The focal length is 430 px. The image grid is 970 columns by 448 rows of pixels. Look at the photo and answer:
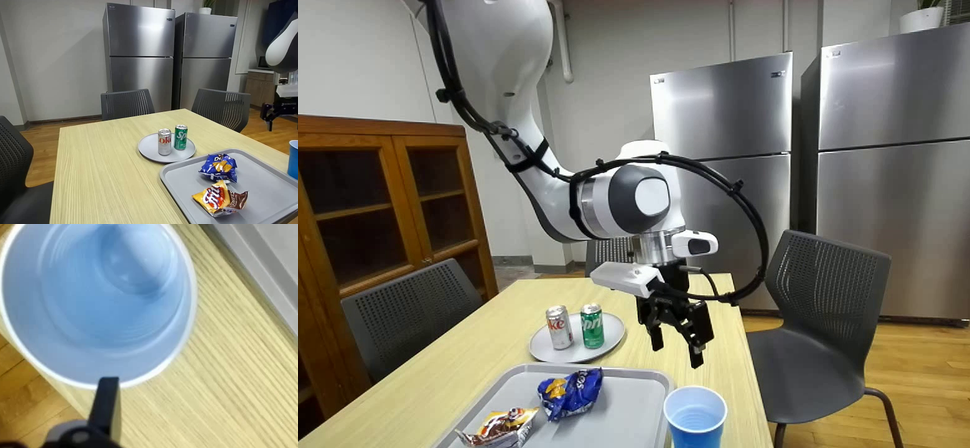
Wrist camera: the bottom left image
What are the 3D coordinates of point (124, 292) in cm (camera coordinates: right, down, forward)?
(-1.7, -3.1, 30.9)

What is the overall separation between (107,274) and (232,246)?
0.09 meters

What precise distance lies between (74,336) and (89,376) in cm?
3.5

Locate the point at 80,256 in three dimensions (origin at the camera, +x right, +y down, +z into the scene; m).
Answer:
(-0.043, -0.050, 0.272)

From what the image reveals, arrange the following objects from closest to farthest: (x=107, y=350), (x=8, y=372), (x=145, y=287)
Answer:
1. (x=107, y=350)
2. (x=145, y=287)
3. (x=8, y=372)

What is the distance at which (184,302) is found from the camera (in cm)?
20.7

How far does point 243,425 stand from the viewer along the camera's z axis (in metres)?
0.33

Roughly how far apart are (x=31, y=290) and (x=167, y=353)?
80 millimetres

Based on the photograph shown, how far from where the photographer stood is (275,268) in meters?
0.28

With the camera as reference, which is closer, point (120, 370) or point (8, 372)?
point (120, 370)

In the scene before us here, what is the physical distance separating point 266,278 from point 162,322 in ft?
0.27

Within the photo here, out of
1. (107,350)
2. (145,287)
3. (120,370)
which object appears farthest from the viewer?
(145,287)

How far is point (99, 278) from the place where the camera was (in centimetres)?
29.8

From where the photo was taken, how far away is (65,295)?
25.3 centimetres

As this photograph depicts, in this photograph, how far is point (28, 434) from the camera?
1.25 m

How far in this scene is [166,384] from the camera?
33.3 cm

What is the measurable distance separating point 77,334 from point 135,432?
0.14 meters

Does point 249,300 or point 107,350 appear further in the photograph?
point 249,300

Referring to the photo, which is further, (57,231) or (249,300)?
(249,300)

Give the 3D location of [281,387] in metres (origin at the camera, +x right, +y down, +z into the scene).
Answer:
(0.100, 0.039, 0.321)

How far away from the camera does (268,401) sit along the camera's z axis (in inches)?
12.81

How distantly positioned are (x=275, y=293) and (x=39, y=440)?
110.3cm

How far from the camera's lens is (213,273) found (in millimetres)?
303
